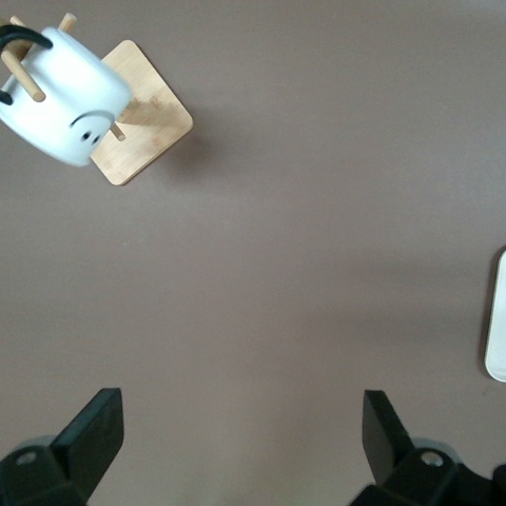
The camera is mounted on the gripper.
<question>Looking at the image, is the black handle at pixel (2, 36) situated on the gripper's left or right?</question>
<answer>Left</answer>
<question>how far forward along the approach axis is the black handle at pixel (2, 36) relative to the finger tips</question>
<answer>Around 16 centimetres</answer>
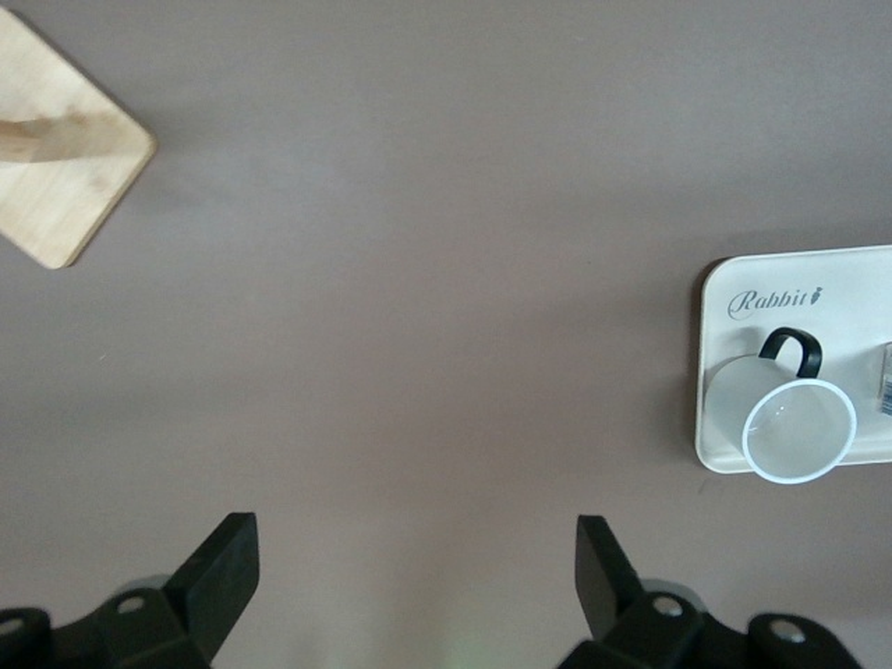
<question>Looking at the image, is the black handle at pixel (810, 368) situated on the gripper's left or right?</question>
<answer>Right</answer>
<question>how far forward along the approach axis is the black handle at pixel (810, 368) relative to the finger tips</question>
<answer>Around 29 centimetres</answer>
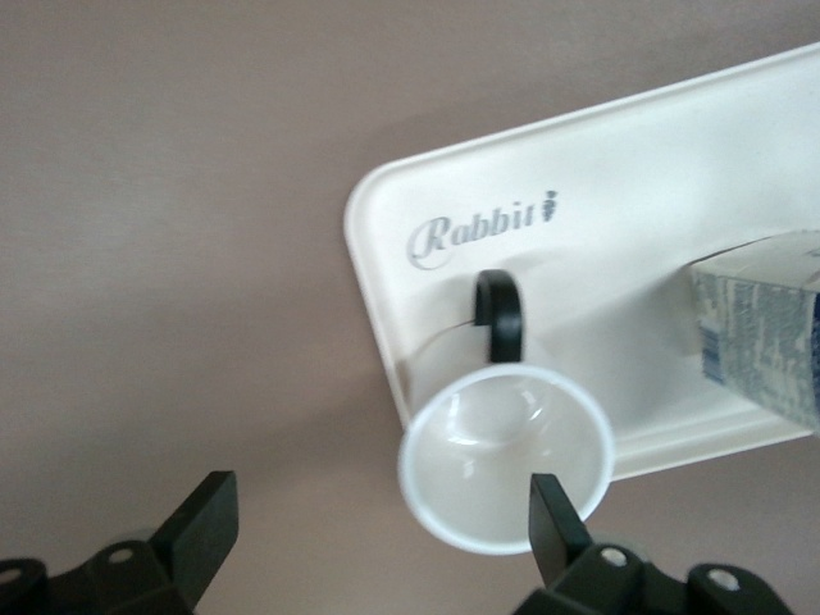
<question>Looking at the image, is the tray at pixel (596, 201) situated on the gripper's left or right?</question>
<answer>Right</answer>
<question>how far forward along the approach axis is the black handle at pixel (496, 291) relative to the finger tips</question>
<answer>Around 6 centimetres</answer>
